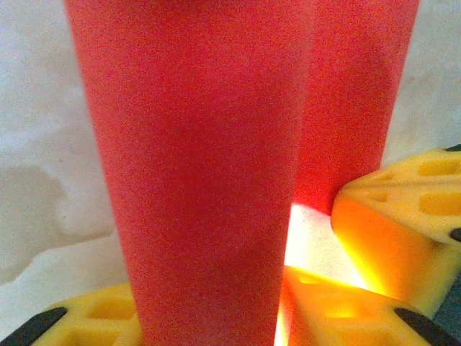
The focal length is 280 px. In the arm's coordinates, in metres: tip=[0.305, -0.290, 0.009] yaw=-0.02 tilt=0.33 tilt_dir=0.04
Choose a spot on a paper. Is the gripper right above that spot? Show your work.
Paper: at (50, 144)
Where the gripper would land: (228, 278)
Error right in the image: about -0.041 m
Error up in the image: about 0.050 m
Image right, in the arm's axes = (cos(yaw), sin(yaw)) = (cos(-0.02), sin(-0.02)) = (1.000, -0.020)
Image up, in the arm's axes = (-sin(yaw), cos(yaw)) = (0.020, 1.000)
Move = error right * image right + error up * image up = -0.041 * (1.000, -0.020) + 0.050 * (0.020, 1.000) = (-0.040, 0.051) m
Target = tip + move = (0.305, -0.290) + (-0.040, 0.051) = (0.265, -0.239) m
Distance to move = sqrt((-0.040)^2 + 0.051^2) = 0.065 m
Lined up (within 0.02 m)? 0.065 >= 0.02, so no
